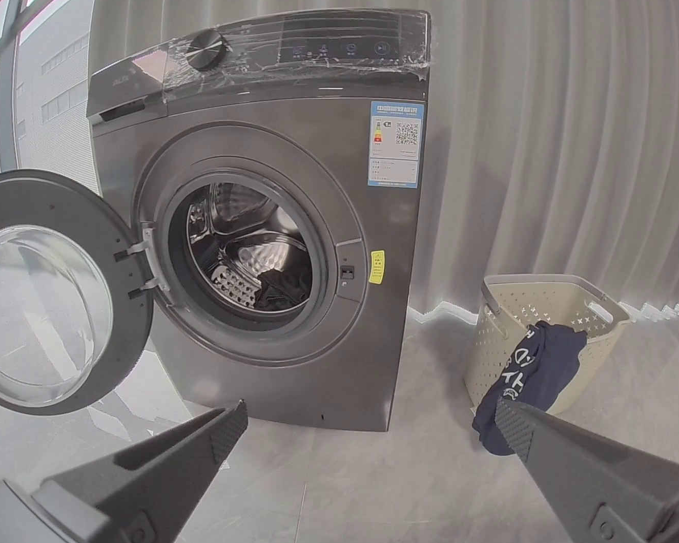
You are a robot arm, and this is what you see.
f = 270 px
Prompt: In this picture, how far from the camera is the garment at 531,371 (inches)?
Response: 16.5

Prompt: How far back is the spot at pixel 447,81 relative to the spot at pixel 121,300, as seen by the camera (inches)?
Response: 9.9

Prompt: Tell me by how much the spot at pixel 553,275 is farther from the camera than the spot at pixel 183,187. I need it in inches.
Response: 9.5

